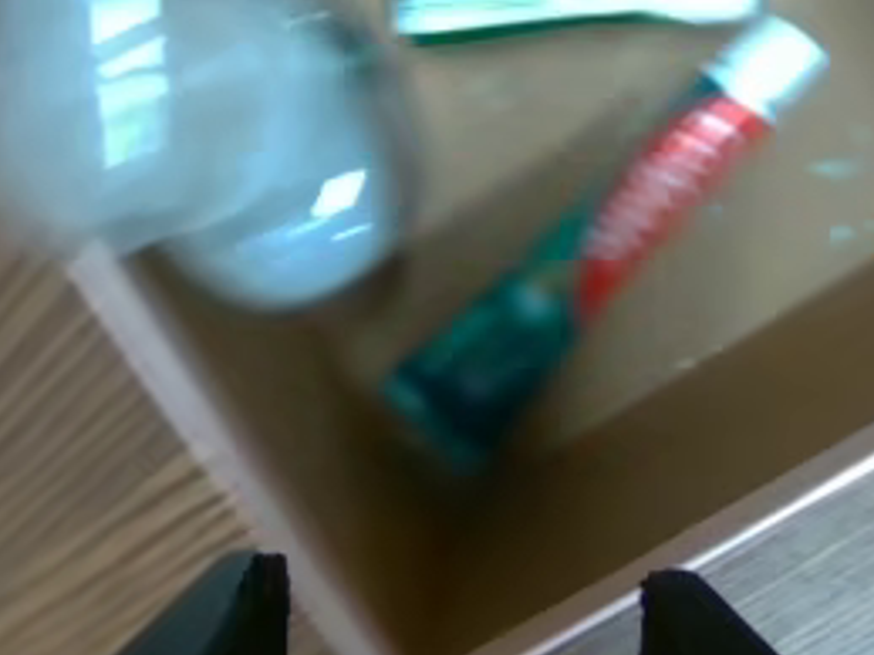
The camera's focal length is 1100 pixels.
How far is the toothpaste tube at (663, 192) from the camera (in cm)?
29.6
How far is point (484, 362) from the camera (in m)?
0.296
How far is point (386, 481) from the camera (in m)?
0.288
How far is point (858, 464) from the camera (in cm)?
20.3
